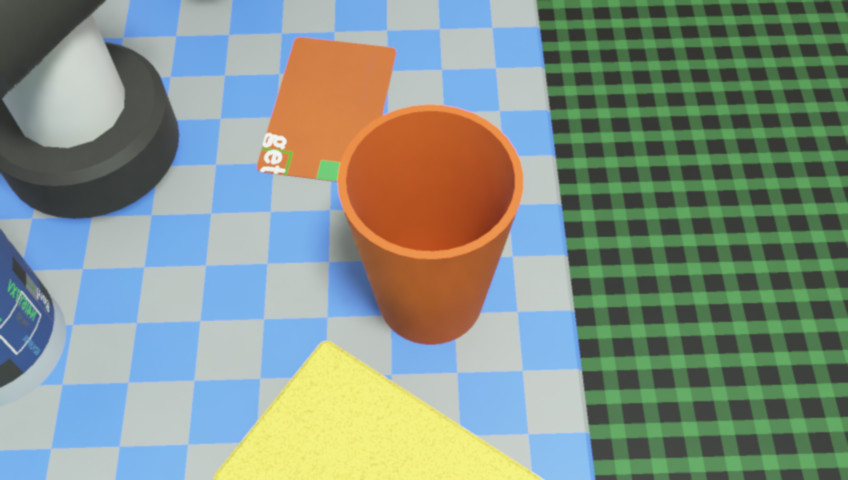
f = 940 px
Operator: What is the Euclidean distance between the cup @ x=430, y=206 and the card @ x=324, y=105 (cm)? Tell me briefly.
Robot: 10.4 cm or so.
Operator: Report the depth difference of the surface at x=706, y=476 with respect to the cup @ x=430, y=206. Measure in cm. Answer in a sentence.
Robot: My estimate is 62.6 cm.
Operator: The surface at x=630, y=327 or the surface at x=10, y=145: which one is nearer the camera? Tell me briefly.
Robot: The surface at x=10, y=145, I think.
Operator: Does the gap between the lens and the card @ x=324, y=105 exceed 30 cm?
Robot: Yes
Operator: For this image, determine the depth of the surface at x=138, y=173. Measure in cm. Tell me briefly.
Robot: 42.5 cm from the camera.
Operator: Based on this photo, what's the distance between the surface at x=339, y=111 and the surface at x=29, y=172 (cm)? Tell me briefly.
Robot: Roughly 14.5 cm in a straight line.
Operator: I'd like to know the distance between the surface at x=138, y=173 and the surface at x=10, y=145. Measure in cm. Answer in a sentence.
Robot: The distance is about 5.5 cm.
Operator: Range to the surface at x=339, y=111 (cm)? Answer in a sentence.
Robot: That's 46.6 cm.
